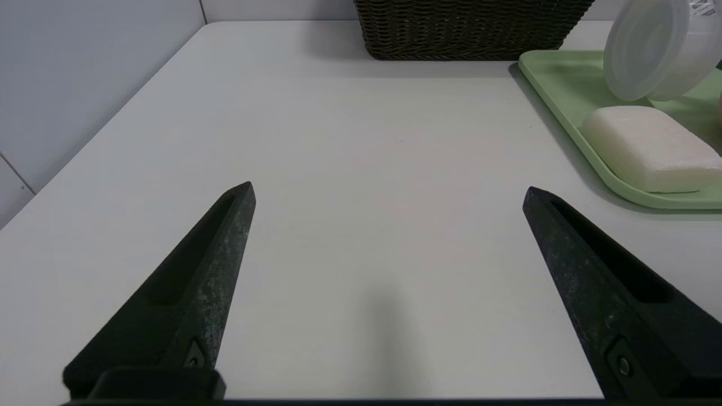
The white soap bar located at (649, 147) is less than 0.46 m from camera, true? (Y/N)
Y.
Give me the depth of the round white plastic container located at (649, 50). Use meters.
The camera is separated from the round white plastic container located at (649, 50) by 0.324 m.
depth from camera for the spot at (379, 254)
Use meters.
The spot at (379, 254) is at a depth of 0.226 m.
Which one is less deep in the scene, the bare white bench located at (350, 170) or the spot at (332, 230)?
Depth-wise, of the bare white bench located at (350, 170) and the spot at (332, 230), the nearer is the spot at (332, 230).
